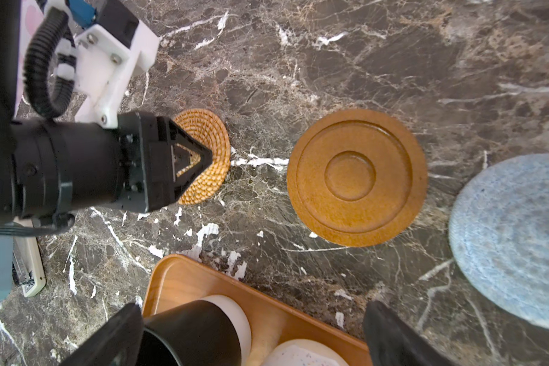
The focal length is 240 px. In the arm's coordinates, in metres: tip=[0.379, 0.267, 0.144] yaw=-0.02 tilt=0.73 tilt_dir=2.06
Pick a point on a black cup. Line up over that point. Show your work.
Black cup: pixel (191, 353)
Going straight down, the gripper lands at: (310, 263)
Gap right in the picture ~ -0.059 m
Gap up in the picture ~ -0.042 m
Picture right, in the arm's axes = (cos(yaw), sin(yaw)) = (cos(-0.02), sin(-0.02)) = (1.000, -0.020)
Picture up, in the arm's axes = (-sin(yaw), cos(yaw)) = (0.020, 1.000)
Move = gap right * picture right + gap up * picture up = -0.059 * (1.000, -0.020) + (-0.042) * (0.020, 1.000) = (-0.060, -0.041) m
New position = tip + move = (0.379, 0.267) + (-0.060, -0.041) = (0.319, 0.226) m
Length of the move = sqrt((-0.060)**2 + (-0.041)**2) = 0.073 m
Lined up to begin with (within 0.02 m)? 0.073 >= 0.02, so no
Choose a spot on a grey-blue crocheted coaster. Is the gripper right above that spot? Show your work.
Grey-blue crocheted coaster: pixel (520, 222)
Going straight down, the gripper lands at: (310, 263)
Gap right in the picture ~ 0.142 m
Gap up in the picture ~ 0.036 m
Picture right, in the arm's axes = (cos(yaw), sin(yaw)) = (cos(-0.02), sin(-0.02)) = (1.000, -0.020)
Picture up, in the arm's axes = (-sin(yaw), cos(yaw)) = (0.020, 1.000)
Move = gap right * picture right + gap up * picture up = 0.142 * (1.000, -0.020) + 0.036 * (0.020, 1.000) = (0.143, 0.033) m
New position = tip + move = (0.379, 0.267) + (0.143, 0.033) = (0.522, 0.300) m
Length of the move = sqrt(0.143**2 + 0.033**2) = 0.147 m
Lined up (within 0.02 m)? 0.147 >= 0.02, so no
